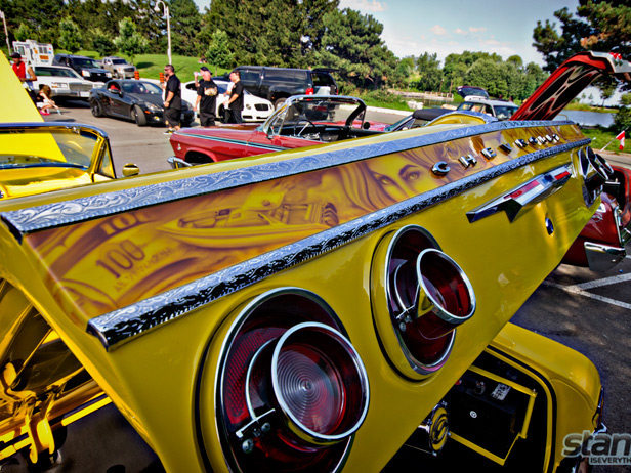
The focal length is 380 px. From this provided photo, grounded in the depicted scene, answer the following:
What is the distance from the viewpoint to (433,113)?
30.0 ft

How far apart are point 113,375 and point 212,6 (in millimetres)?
68488

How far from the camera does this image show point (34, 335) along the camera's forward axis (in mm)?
1170

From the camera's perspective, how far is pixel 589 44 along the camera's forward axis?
768 inches

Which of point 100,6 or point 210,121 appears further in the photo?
point 100,6

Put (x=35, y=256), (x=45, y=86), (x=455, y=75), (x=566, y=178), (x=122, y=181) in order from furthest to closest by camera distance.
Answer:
(x=455, y=75), (x=45, y=86), (x=566, y=178), (x=122, y=181), (x=35, y=256)

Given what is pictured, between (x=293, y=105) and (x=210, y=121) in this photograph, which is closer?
(x=293, y=105)

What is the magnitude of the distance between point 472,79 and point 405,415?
6171cm

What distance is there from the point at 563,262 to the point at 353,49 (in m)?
59.2

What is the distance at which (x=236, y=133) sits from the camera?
4.70 meters

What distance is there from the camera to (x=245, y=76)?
14101 millimetres

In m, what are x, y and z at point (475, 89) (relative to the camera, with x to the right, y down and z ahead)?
(8.80, -8.06, 20.53)

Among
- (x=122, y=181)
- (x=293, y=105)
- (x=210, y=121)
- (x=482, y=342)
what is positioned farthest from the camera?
(x=210, y=121)

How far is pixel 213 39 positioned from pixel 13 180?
151 ft

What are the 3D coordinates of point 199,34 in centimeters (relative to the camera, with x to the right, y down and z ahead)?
(-1487, -2590, 4812)

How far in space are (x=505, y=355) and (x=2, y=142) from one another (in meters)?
3.76

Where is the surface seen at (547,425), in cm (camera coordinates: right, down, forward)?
(95, 77, 153)

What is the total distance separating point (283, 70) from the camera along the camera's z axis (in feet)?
45.2

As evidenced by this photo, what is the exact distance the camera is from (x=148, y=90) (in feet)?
39.1

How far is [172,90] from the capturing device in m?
8.91

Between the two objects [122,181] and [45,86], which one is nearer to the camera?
[122,181]

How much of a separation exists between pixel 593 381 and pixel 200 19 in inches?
2705

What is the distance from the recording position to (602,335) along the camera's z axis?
332 centimetres
